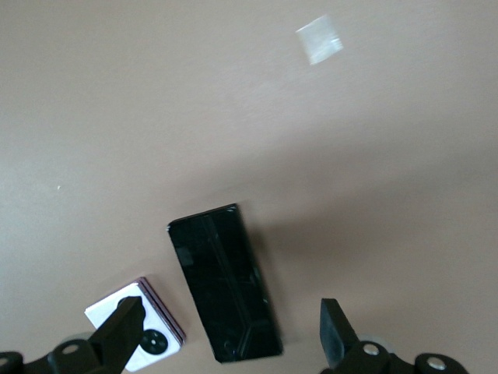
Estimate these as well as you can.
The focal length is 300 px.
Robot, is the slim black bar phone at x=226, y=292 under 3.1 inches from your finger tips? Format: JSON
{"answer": false}
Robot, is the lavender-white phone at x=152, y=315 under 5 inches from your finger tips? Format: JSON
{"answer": false}
